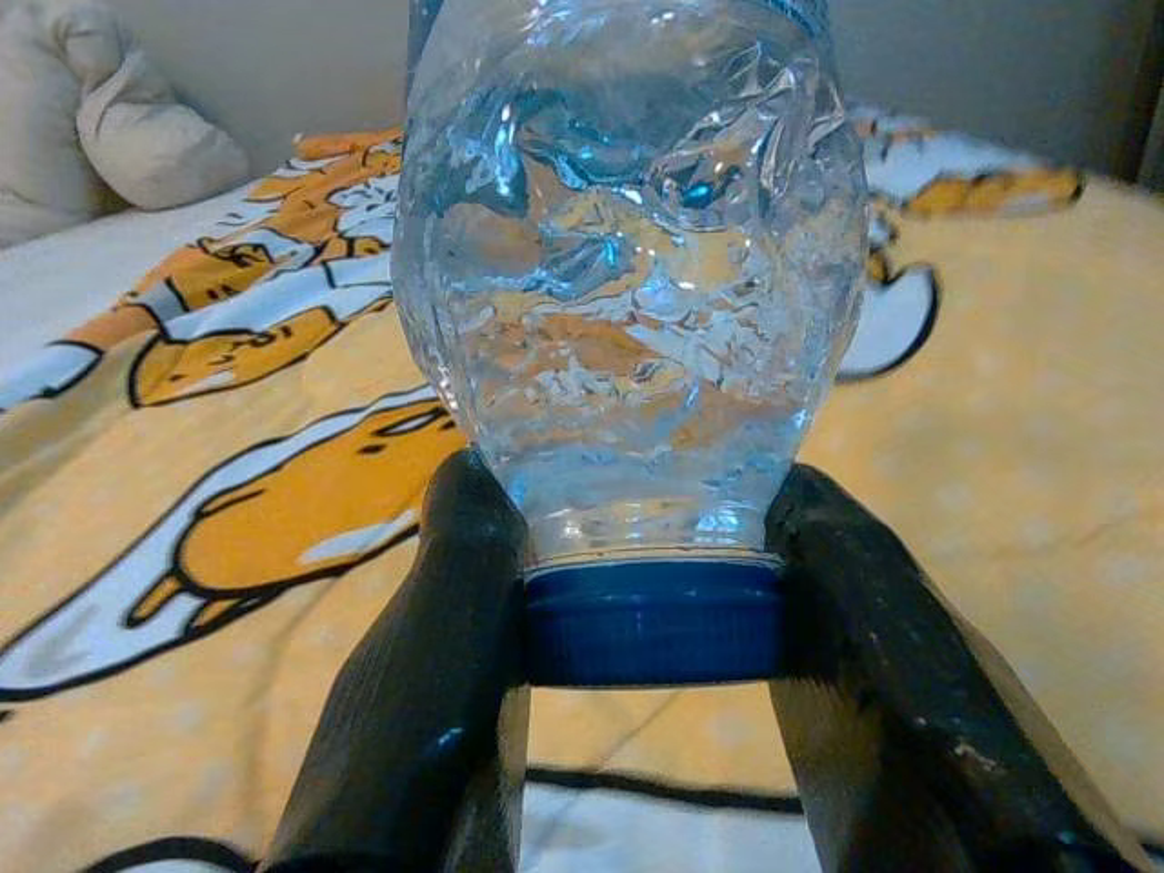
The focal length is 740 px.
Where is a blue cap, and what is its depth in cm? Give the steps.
Position in the image: (653, 621)
Endpoints: (529, 631), (783, 616)
Size in pixels = sqrt((783 - 529)**2 + (631 - 616)**2) = 254 px
Actual size ~ 2.6 cm
Depth = focal length * actual size / size in pixels = 740 * 2.6 / 254 = 7.6 cm
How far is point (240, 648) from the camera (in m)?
0.27
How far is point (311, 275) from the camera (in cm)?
62.2
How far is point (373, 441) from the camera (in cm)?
36.2
